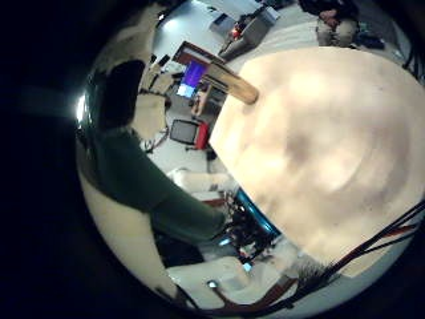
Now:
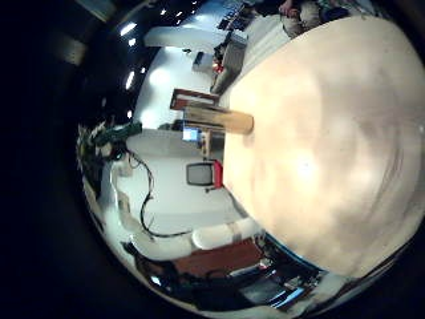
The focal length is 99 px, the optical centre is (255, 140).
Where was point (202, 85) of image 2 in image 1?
[212, 46]
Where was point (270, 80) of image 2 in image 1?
[284, 69]
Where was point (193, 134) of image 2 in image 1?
[188, 91]
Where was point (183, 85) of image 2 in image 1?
[194, 40]
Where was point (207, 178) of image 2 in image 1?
[190, 138]
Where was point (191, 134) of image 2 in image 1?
[187, 91]
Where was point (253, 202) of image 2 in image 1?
[236, 160]
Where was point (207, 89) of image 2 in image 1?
[216, 51]
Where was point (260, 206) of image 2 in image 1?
[242, 163]
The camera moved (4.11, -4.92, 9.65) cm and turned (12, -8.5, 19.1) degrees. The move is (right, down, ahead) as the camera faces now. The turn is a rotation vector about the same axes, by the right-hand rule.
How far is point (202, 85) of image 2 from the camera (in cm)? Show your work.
Same point in image 1: (212, 46)
Lens distortion: too large to triangulate
Depth: about 358.9 cm
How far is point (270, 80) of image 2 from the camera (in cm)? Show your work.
Same point in image 1: (284, 69)
Lens distortion: too large to triangulate
Depth: about 36.8 cm
